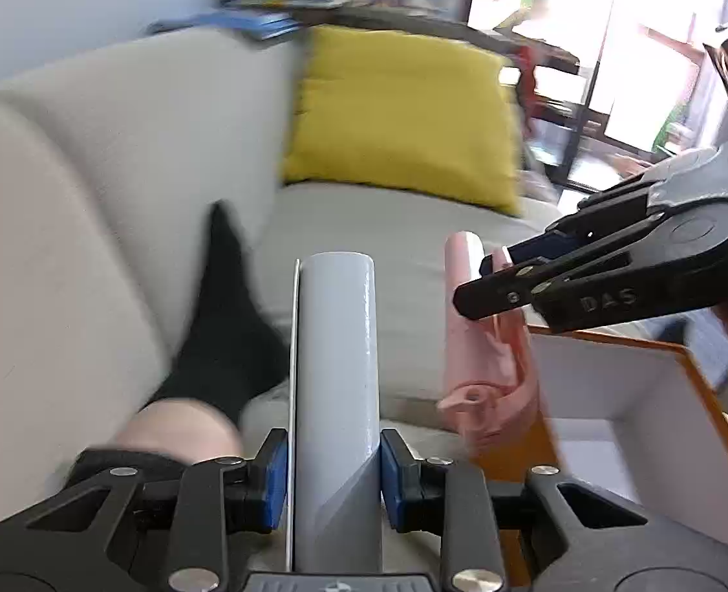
> What's the depth of the point at x=308, y=433 in this frame?
0.126m
> I need to know: is the point at x=705, y=567 over 0.029m from the camera? (Y/N)
Y
> Is the distance from the camera to the point at x=467, y=38 greater than the distance to the point at x=702, y=409? (Y/N)
Y
> As seen in the photo, which lies farther from the camera: the point at x=273, y=88 or the point at x=694, y=102?
The point at x=694, y=102
> the depth at the point at x=569, y=149?
2.322m
